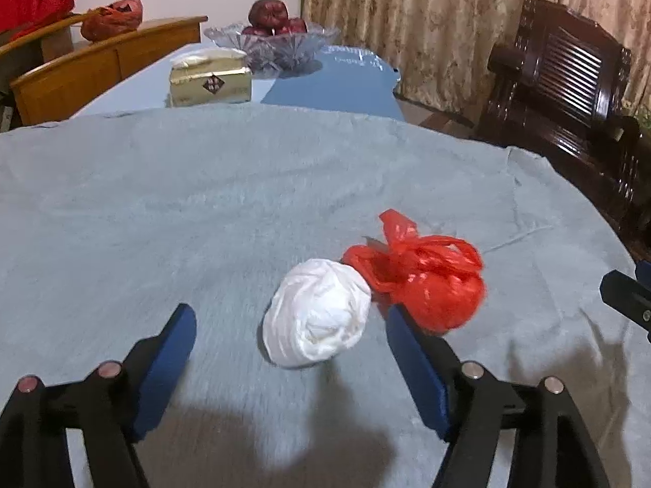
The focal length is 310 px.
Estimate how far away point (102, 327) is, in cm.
16.8
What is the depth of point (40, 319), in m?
0.165
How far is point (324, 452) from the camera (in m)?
0.126
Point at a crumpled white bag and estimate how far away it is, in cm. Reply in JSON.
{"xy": [315, 313], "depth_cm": 14.2}
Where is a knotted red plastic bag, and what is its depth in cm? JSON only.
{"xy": [421, 275], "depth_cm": 16.3}
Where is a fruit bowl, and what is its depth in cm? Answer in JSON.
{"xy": [272, 42], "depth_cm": 46.5}
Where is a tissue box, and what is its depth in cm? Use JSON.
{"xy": [210, 80], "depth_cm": 38.7}
